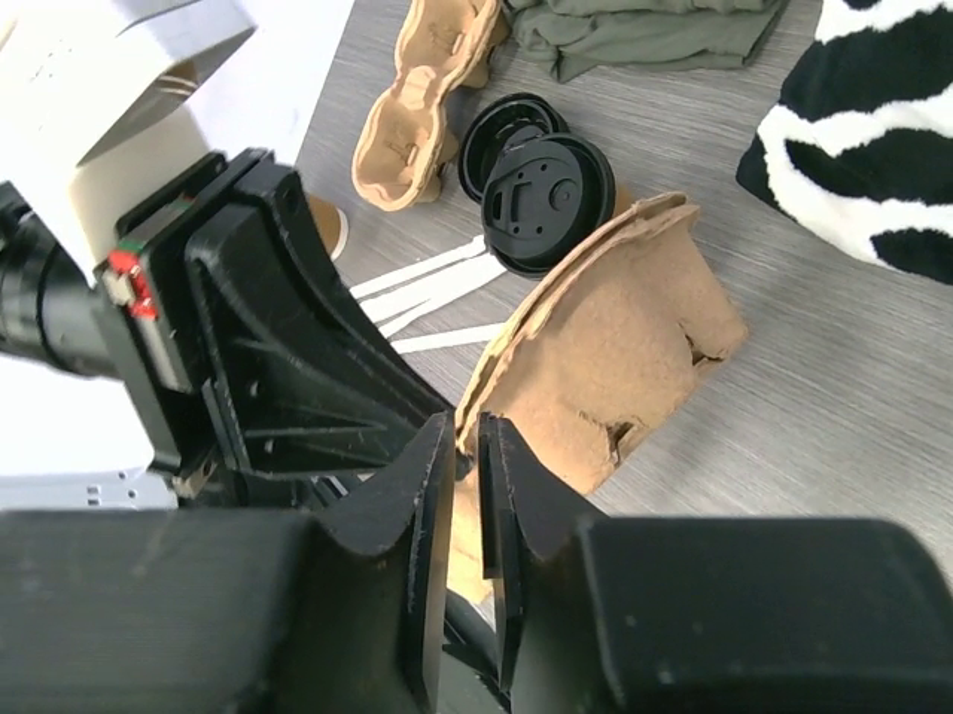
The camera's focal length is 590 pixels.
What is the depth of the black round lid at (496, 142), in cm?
44.2
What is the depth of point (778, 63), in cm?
36.0
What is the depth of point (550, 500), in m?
0.088
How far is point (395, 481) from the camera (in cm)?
9.6
